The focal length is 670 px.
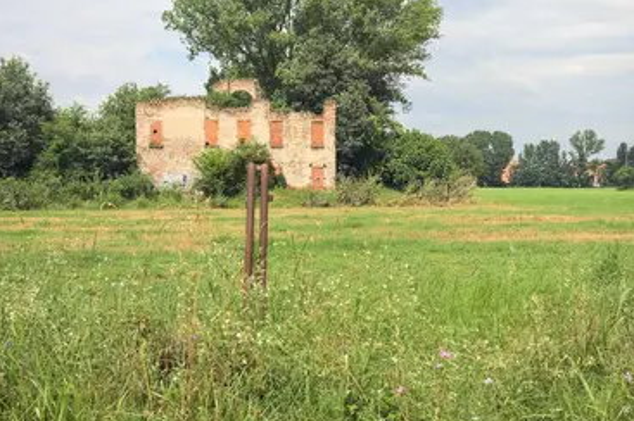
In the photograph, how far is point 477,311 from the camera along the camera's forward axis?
6.25 meters

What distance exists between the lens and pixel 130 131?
36477mm

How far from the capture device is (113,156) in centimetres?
3504

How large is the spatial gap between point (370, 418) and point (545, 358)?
1316mm

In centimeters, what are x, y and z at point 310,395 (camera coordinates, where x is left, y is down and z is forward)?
(4, 110, 402)

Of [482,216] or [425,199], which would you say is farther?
[425,199]

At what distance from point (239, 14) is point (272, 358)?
133 feet

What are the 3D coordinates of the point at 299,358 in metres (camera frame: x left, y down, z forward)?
(0.10, 0.89, 4.12)

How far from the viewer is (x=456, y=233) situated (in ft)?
53.6

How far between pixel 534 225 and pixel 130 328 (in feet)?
55.9

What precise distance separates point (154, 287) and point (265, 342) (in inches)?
96.7

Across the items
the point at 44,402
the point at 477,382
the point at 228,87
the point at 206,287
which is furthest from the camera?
the point at 228,87

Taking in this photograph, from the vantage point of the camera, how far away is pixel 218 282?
5.06 metres

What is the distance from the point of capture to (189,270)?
501 cm

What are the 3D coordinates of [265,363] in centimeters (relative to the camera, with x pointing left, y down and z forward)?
(31, 92, 412)

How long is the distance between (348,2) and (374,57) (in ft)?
14.2

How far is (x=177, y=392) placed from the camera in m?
3.73

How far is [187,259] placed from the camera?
618 cm

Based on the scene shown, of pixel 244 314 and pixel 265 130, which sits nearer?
pixel 244 314

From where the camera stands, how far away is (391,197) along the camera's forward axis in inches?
1326

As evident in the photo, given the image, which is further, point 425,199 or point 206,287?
point 425,199

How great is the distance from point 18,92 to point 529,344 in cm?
3540

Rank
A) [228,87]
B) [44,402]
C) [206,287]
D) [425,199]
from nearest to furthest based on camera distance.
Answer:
[44,402], [206,287], [425,199], [228,87]
